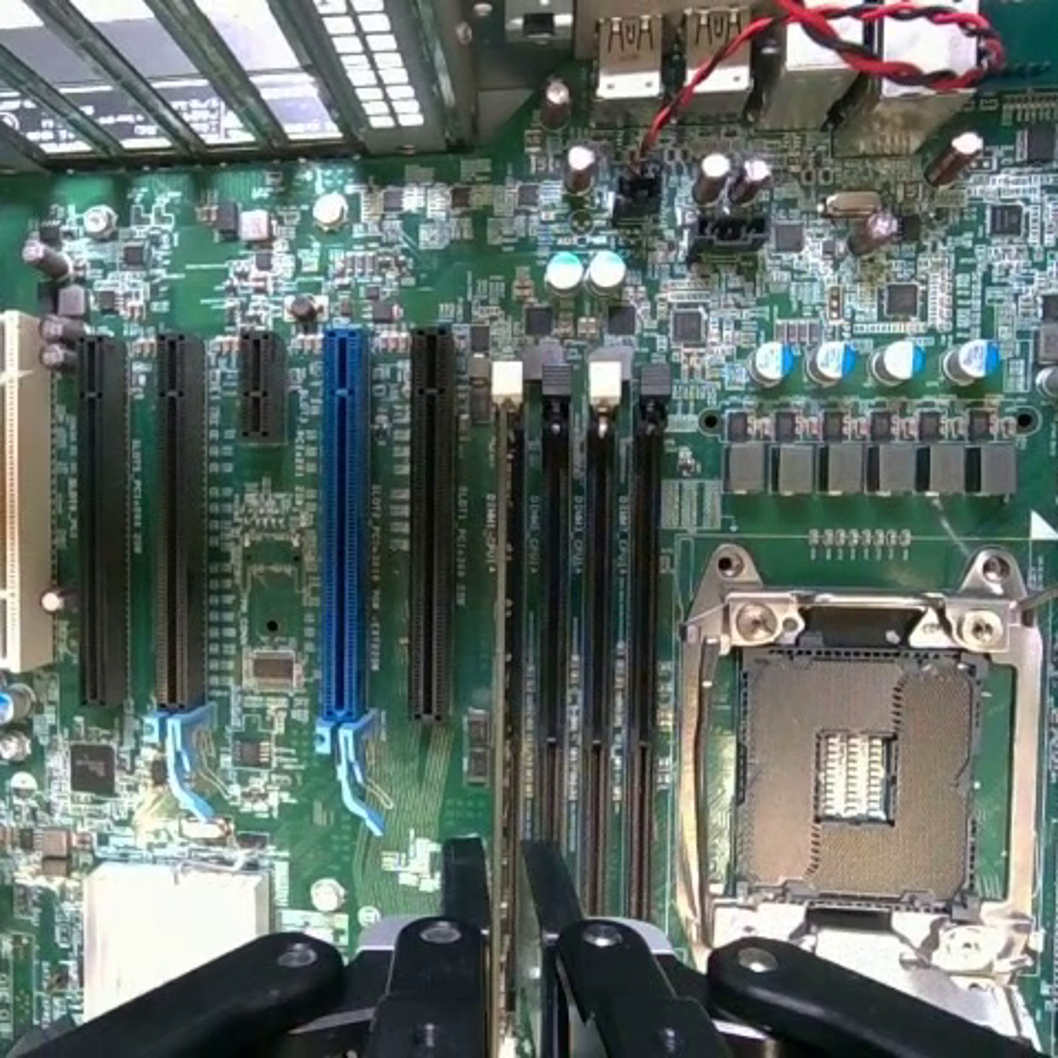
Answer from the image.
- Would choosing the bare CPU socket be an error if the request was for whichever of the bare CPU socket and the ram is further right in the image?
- no
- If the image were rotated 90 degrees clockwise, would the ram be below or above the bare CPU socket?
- above
